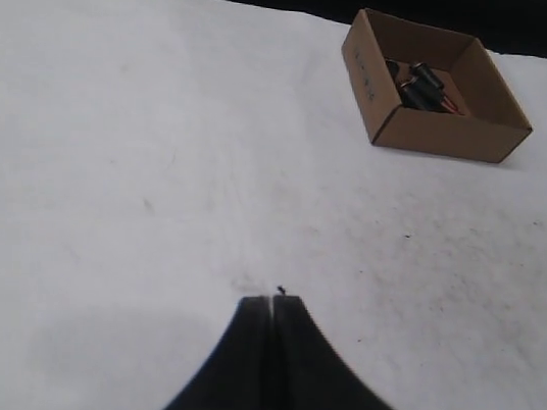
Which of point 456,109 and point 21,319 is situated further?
point 456,109

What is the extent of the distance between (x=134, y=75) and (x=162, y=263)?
0.600ft

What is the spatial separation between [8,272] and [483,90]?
47.7cm

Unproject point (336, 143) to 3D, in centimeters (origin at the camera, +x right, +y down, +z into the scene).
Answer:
(5.7, -5.6, 45.4)

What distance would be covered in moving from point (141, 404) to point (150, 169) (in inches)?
6.44

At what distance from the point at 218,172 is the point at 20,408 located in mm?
202

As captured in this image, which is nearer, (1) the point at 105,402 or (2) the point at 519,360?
(1) the point at 105,402

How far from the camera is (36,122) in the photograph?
0.358 metres

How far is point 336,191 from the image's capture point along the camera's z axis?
1.365ft

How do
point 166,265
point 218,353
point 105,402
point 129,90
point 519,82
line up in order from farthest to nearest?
point 519,82
point 129,90
point 166,265
point 105,402
point 218,353

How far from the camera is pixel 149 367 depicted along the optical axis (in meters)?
0.281

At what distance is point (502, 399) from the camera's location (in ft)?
1.133

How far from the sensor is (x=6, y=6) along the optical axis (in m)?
0.422

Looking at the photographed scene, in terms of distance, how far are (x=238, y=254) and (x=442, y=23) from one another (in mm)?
510

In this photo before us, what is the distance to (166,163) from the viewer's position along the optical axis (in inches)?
14.75

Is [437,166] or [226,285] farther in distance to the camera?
[437,166]

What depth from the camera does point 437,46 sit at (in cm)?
56.1

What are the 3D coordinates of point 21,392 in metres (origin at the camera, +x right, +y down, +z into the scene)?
(-0.125, 0.093, 0.253)

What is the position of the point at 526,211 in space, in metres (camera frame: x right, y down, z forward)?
(0.238, 0.006, 0.482)

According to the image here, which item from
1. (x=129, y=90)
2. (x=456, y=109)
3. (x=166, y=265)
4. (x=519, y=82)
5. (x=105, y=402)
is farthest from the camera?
(x=519, y=82)

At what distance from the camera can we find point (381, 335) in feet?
1.131

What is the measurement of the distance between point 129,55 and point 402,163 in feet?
0.866

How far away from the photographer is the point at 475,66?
553mm
